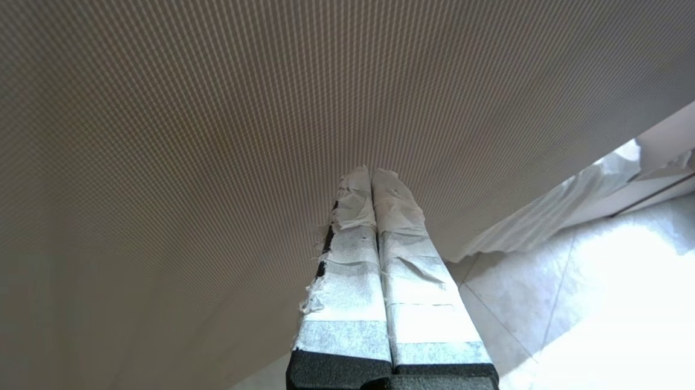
> If I'm looking through this camera, how far away is the point at (486, 326)? A rough figure will do.
about 119 cm
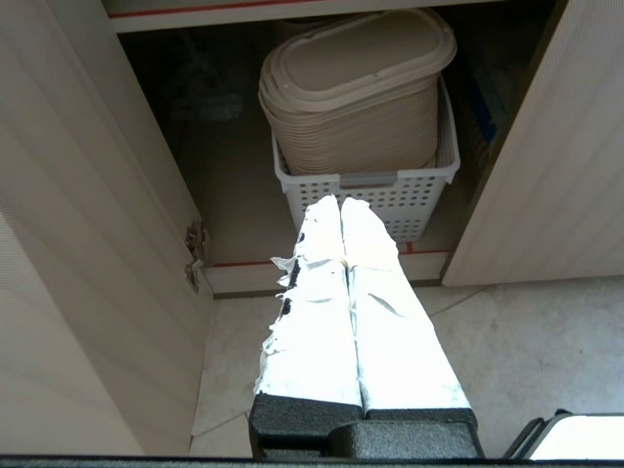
> If I'm looking through this camera, how far away is the point at (393, 175)? A rough figure will do.
about 59 cm
